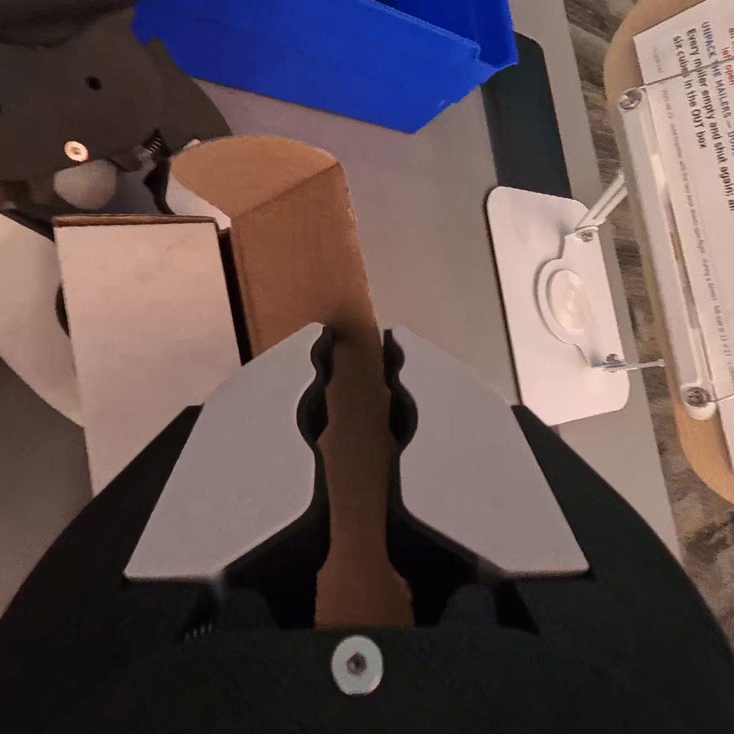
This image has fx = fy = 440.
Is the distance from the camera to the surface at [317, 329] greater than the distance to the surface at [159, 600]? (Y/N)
Y
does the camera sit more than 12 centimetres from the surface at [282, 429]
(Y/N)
N
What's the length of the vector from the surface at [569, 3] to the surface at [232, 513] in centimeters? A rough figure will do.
280 centimetres
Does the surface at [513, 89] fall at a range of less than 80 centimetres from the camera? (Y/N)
Y
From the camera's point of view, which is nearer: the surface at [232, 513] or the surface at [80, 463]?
the surface at [232, 513]
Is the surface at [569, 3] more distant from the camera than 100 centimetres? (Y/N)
Y
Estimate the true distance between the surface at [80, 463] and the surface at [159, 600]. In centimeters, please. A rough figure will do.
20 centimetres
